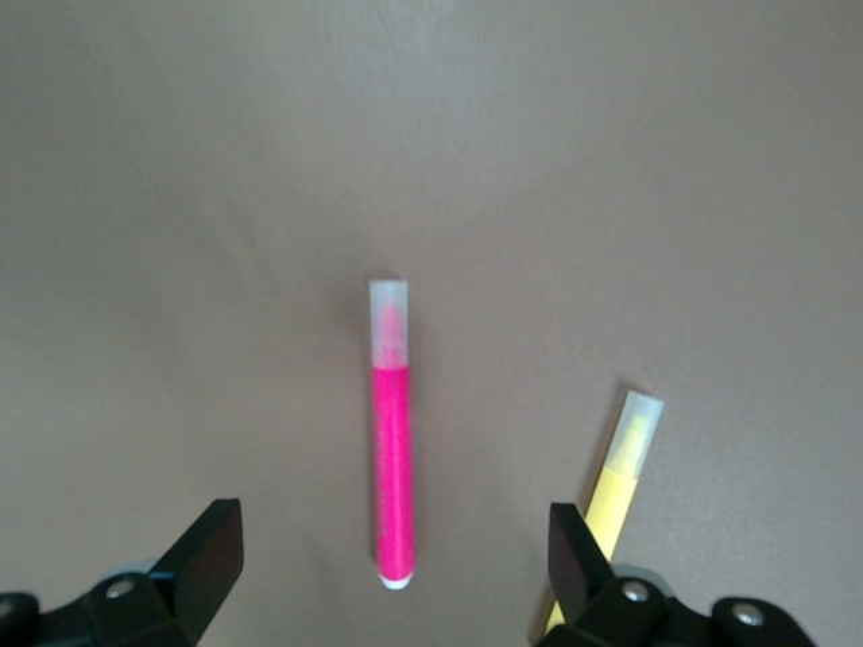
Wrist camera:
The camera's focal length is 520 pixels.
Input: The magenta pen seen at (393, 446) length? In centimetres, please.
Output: Around 12.8 cm.
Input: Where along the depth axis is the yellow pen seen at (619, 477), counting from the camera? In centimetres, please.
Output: Around 21.9 cm.
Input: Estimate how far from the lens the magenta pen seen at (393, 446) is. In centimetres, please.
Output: Around 21.4 cm.
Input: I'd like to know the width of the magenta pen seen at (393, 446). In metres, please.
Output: Around 0.015 m.
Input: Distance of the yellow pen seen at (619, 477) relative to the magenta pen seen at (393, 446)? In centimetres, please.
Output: Around 9.6 cm.
